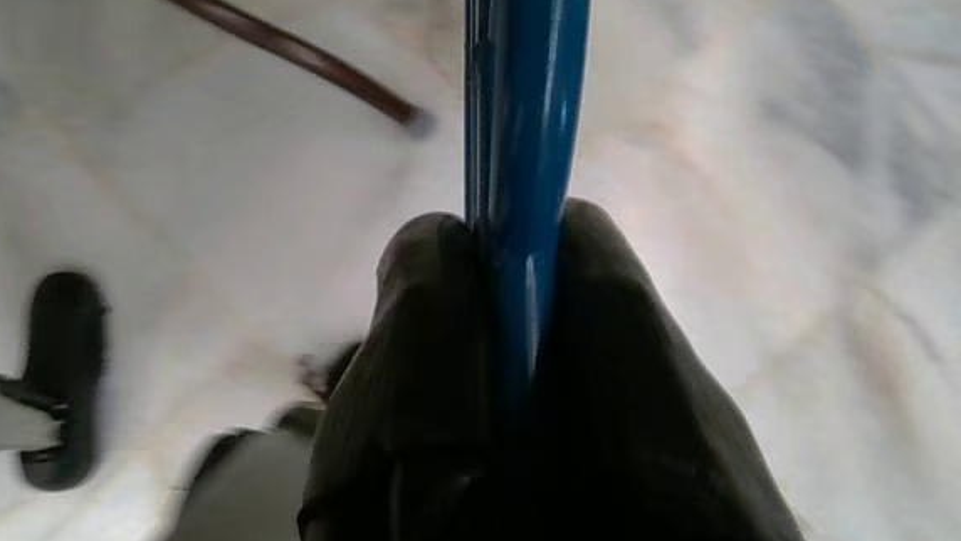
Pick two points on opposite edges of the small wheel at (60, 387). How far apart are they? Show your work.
Actual size ≈ 19.0 cm
Opposite edges: (53, 488), (70, 271)
Size in pixels = √((70 − 53)² + (488 − 271)²) = 218 px
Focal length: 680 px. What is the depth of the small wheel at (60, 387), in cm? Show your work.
Depth = focal length × actual size ÷ size in pixels = 680 × 19.0 ÷ 218 = 59.3 cm
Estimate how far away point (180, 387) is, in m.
0.61
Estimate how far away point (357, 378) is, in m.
0.06
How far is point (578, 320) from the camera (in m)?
0.07
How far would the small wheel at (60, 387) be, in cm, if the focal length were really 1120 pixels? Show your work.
Depth = focal length × actual size ÷ size in pixels = 1120 × 19.0 ÷ 218 = 97.6 cm
